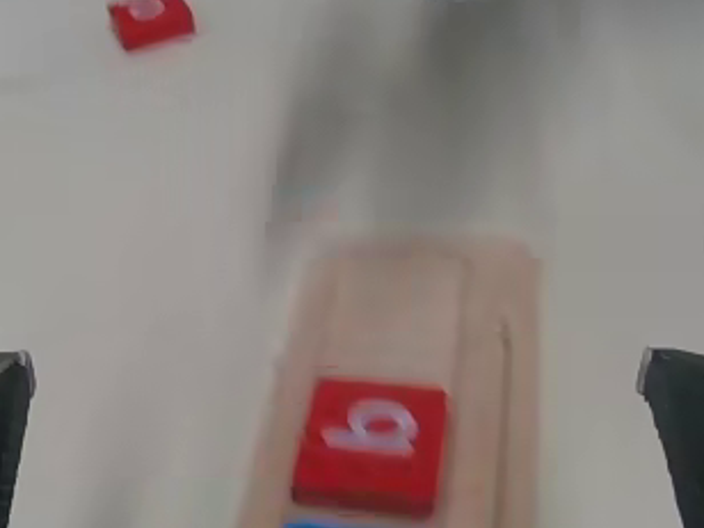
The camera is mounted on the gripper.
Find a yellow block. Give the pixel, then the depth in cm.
No yellow block in view, so I can't say.

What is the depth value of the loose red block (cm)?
approximately 34.7 cm

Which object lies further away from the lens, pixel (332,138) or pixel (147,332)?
pixel (332,138)

